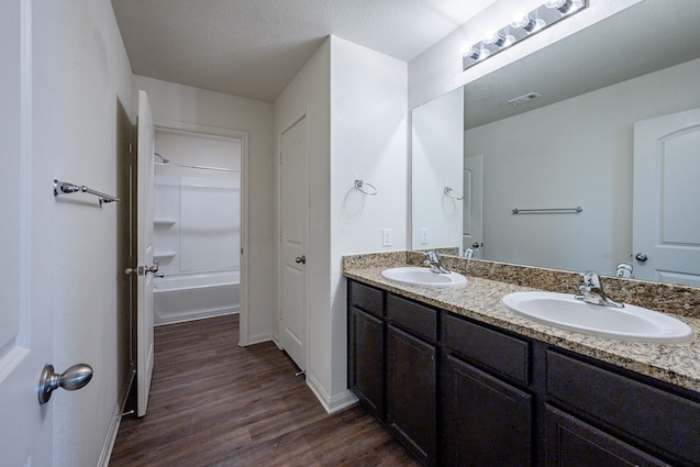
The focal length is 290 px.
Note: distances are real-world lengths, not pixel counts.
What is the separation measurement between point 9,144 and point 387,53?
2120 millimetres

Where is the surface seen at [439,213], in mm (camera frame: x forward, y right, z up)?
(2038, 629, 139)

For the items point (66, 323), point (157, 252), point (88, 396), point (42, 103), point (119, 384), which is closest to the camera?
point (42, 103)

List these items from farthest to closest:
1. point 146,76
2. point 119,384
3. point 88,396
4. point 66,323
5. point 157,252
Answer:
point 157,252 > point 146,76 > point 119,384 > point 88,396 > point 66,323

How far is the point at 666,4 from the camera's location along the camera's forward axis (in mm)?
1081

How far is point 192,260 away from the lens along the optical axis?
3866 mm

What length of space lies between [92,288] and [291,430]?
4.11ft

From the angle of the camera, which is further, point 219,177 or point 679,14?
point 219,177

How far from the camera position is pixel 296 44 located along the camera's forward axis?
194 cm

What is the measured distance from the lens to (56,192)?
879 millimetres

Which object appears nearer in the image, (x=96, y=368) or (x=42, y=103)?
(x=42, y=103)

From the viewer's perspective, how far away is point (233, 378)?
2.18 metres

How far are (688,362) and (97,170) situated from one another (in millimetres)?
2179

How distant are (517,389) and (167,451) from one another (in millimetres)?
1708

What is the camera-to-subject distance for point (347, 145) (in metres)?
1.88

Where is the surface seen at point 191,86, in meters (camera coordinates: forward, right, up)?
(2.52, -1.37, 1.28)

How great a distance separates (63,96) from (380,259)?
1.71 meters

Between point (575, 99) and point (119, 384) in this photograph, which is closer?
point (575, 99)

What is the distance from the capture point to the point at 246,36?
6.08 feet

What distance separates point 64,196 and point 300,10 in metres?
1.46

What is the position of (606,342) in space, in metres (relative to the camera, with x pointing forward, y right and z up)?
(0.79, 0.71, -0.30)

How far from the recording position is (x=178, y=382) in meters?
2.12

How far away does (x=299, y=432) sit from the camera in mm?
1642
